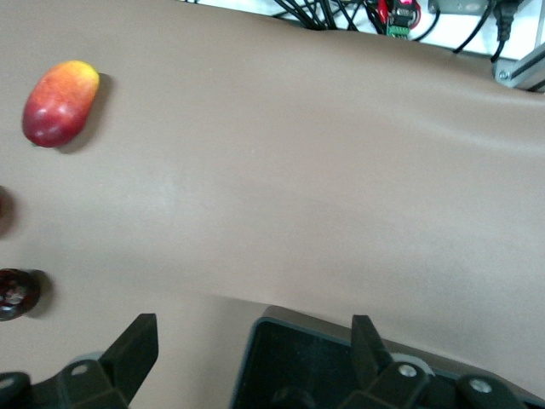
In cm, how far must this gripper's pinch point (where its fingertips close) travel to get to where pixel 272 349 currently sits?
27.7

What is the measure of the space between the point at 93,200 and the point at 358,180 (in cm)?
35.3

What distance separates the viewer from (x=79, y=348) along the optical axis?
16.78 inches

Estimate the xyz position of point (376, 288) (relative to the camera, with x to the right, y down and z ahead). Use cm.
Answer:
(12.8, 10.1, 41.6)

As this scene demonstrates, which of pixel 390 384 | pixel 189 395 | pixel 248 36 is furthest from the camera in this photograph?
pixel 248 36

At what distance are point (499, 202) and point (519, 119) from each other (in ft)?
0.36

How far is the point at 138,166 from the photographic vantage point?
44.0 cm

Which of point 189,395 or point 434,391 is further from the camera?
point 189,395

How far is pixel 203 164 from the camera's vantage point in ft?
1.43

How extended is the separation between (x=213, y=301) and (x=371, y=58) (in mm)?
382

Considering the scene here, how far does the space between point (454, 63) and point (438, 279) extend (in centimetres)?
28.3

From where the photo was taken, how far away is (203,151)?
0.44 metres

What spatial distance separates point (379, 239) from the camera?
420 millimetres

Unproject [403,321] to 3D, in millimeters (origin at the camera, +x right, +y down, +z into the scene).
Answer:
(160, 142, 412)

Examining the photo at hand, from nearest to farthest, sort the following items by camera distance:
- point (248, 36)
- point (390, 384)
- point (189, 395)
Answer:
1. point (390, 384)
2. point (189, 395)
3. point (248, 36)

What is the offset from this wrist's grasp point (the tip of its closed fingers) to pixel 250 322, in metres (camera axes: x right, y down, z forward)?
(-0.021, 0.084, 0.257)

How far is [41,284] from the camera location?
0.43m

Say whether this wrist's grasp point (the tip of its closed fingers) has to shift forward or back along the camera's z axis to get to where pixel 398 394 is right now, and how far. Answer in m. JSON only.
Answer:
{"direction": "back", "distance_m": 0.072}

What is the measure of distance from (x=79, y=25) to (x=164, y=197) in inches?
10.88

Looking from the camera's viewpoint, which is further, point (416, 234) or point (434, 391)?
point (416, 234)

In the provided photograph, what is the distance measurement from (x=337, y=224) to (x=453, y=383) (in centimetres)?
32.2

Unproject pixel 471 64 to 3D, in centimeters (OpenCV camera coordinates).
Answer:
(25.8, -18.9, 43.1)

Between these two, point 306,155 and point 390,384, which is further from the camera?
point 306,155

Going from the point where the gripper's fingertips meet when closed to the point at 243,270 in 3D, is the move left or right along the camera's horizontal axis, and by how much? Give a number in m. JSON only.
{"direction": "left", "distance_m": 0.031}

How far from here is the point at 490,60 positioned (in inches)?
16.97

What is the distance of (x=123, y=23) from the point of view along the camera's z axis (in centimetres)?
45.8

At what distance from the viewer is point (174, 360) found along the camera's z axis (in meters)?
0.42
